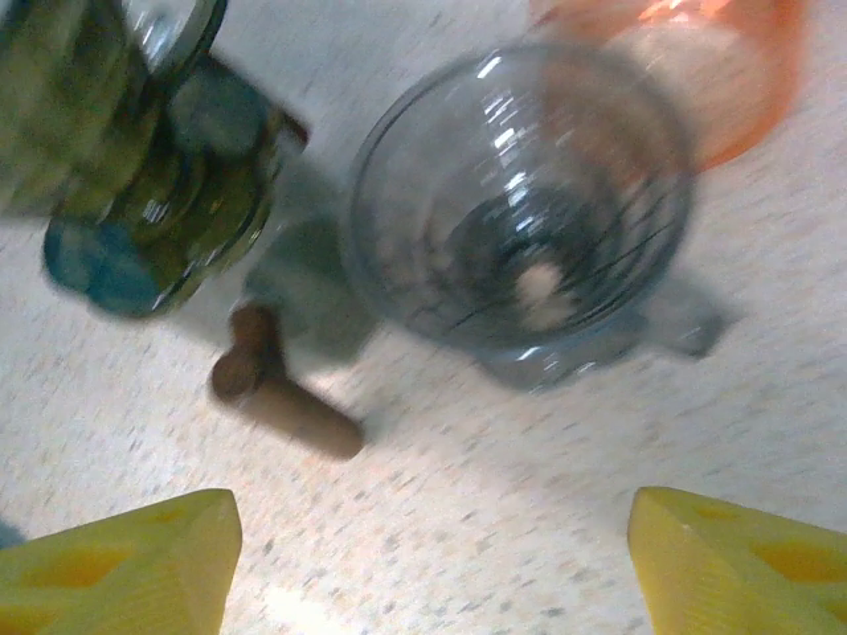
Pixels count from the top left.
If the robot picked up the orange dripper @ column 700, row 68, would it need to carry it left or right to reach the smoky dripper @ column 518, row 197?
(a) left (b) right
a
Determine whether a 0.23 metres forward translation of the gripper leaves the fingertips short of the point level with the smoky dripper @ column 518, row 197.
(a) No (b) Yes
a
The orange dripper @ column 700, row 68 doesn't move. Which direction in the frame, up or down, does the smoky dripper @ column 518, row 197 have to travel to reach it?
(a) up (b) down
a
